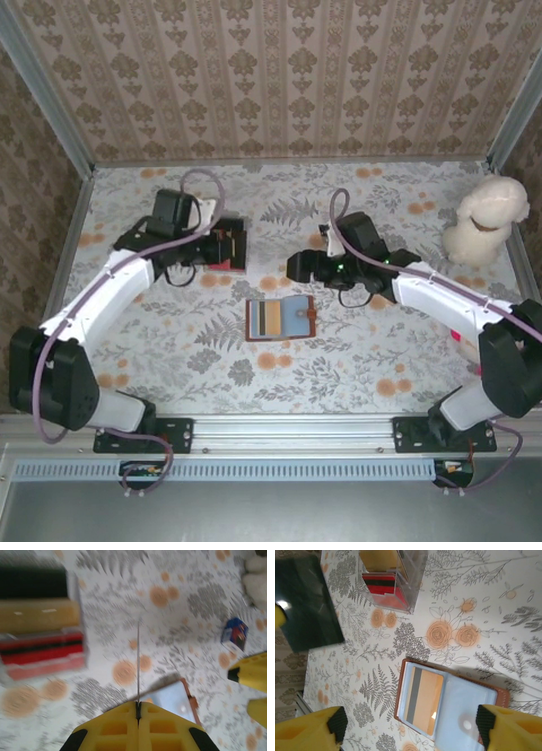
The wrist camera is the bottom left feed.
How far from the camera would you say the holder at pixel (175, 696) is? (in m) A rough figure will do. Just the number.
0.28
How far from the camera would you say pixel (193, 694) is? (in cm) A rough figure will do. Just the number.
33
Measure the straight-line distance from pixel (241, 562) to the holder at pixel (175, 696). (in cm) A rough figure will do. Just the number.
50
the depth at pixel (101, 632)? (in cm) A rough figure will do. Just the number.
27
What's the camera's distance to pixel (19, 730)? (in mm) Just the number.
199
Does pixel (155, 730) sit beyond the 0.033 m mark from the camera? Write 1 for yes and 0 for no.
1
